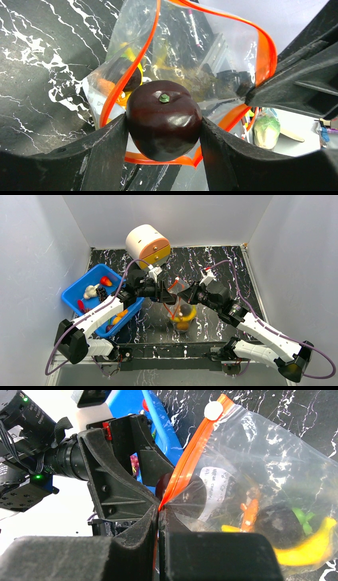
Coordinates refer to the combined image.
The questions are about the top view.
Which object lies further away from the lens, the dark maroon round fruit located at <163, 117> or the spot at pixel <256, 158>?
dark maroon round fruit located at <163, 117>
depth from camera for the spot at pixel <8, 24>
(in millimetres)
228
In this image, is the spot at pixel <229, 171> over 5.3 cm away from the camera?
yes
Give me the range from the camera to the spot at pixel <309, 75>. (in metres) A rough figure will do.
0.12
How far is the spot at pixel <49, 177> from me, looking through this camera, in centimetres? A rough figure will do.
5
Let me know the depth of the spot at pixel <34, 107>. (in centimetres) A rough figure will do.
24
